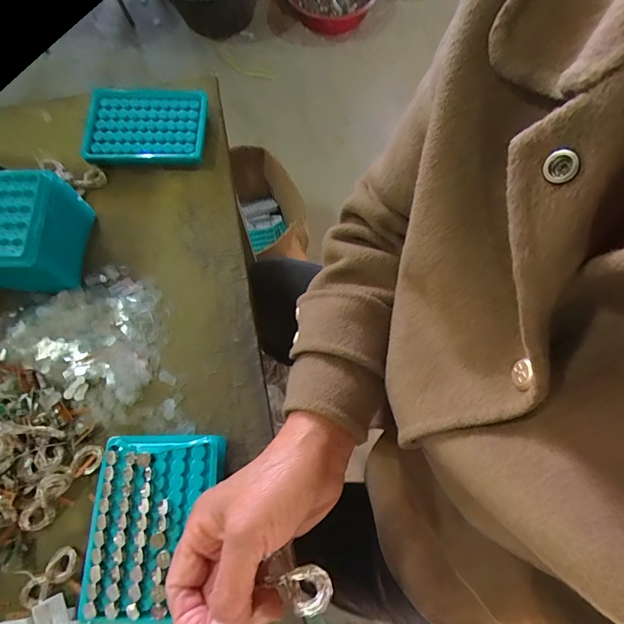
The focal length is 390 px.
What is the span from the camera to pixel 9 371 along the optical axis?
36.2cm

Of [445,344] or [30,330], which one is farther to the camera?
[30,330]

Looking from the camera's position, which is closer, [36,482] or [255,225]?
[36,482]

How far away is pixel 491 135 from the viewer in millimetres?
191

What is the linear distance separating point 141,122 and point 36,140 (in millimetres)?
141

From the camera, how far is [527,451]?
19.3 cm

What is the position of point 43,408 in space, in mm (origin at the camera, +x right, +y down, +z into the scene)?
(-244, 88, 351)

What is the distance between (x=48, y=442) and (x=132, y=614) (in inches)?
6.08

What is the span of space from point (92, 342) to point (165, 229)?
133 mm

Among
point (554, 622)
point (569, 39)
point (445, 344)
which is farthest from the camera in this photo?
point (554, 622)

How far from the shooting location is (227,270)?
0.40 m

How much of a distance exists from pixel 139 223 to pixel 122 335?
0.12 meters

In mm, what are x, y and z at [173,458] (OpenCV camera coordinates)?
(-113, 119, 314)

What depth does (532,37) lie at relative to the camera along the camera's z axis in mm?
168

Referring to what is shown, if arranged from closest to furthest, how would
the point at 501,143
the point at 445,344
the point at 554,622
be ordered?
the point at 501,143
the point at 445,344
the point at 554,622

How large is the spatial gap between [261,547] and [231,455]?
0.14 m

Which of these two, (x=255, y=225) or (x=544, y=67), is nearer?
(x=544, y=67)

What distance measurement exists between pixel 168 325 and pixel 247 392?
10.3cm

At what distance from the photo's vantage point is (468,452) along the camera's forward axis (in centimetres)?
21.1

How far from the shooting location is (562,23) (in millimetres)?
161

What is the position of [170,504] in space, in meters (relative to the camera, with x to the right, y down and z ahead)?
(-0.112, 0.151, 0.304)

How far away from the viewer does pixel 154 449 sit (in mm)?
316

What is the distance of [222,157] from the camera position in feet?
1.46
